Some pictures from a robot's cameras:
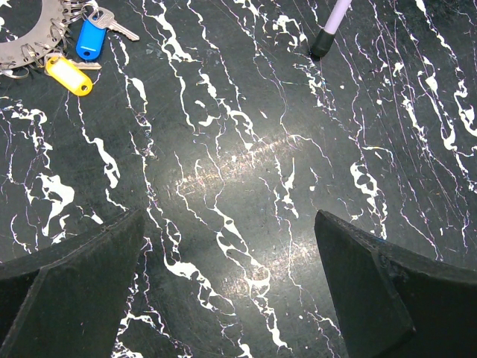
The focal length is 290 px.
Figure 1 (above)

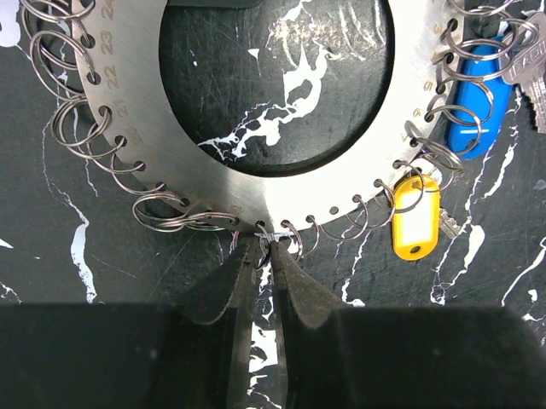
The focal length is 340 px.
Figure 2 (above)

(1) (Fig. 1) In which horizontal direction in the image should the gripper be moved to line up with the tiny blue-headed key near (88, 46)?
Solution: Left.
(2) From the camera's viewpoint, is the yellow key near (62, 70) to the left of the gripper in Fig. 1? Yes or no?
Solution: Yes.
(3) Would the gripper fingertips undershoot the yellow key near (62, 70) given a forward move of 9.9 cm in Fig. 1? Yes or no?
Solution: Yes.
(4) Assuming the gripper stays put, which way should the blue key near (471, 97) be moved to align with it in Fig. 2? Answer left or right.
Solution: Left.
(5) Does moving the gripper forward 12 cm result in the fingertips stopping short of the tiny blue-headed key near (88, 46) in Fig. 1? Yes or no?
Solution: Yes.
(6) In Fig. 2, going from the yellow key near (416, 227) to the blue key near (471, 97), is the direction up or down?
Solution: Up.
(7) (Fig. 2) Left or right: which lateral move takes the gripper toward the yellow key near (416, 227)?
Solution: Right.
